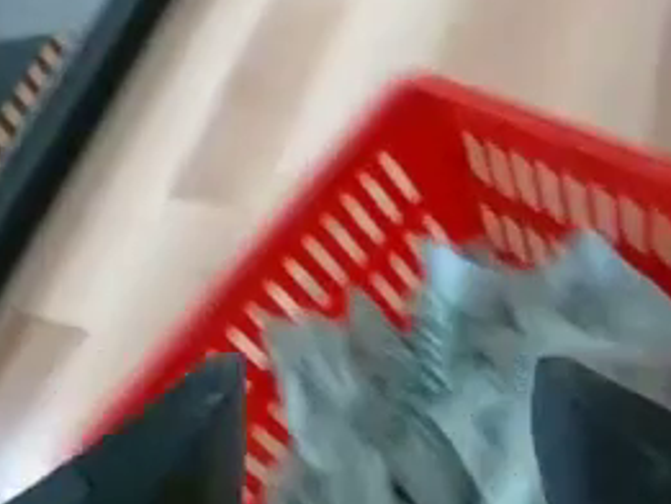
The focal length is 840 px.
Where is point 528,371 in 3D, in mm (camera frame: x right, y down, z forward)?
(38, 23, 164)

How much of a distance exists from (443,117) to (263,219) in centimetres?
9.5

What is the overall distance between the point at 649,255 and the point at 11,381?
8.32 inches

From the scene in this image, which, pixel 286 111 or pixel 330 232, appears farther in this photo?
pixel 286 111

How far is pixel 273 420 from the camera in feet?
0.677

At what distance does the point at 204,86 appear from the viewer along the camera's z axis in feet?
1.080

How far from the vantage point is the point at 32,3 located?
86.83 inches

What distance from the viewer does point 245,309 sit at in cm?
19.2

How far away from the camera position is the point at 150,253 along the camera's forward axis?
0.289m

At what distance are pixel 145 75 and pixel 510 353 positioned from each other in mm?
236

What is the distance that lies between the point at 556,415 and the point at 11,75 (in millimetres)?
2152

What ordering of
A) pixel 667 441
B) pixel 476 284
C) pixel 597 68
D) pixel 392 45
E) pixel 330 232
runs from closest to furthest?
pixel 667 441
pixel 476 284
pixel 330 232
pixel 597 68
pixel 392 45

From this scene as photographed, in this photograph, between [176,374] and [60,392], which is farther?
[60,392]

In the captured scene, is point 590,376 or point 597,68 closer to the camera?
point 590,376

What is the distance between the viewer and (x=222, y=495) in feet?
0.288

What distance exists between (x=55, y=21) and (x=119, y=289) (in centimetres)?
201.5

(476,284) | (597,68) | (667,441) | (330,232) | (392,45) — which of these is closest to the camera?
(667,441)

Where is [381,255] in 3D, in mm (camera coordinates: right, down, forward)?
(12, 1, 211)

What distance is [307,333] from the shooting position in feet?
0.590

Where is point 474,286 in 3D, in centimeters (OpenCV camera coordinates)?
(2.9, 0.7, 17.7)

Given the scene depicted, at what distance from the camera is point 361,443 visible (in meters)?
0.176

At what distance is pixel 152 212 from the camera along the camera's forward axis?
30.0 cm

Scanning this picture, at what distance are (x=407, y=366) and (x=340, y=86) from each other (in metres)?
0.143
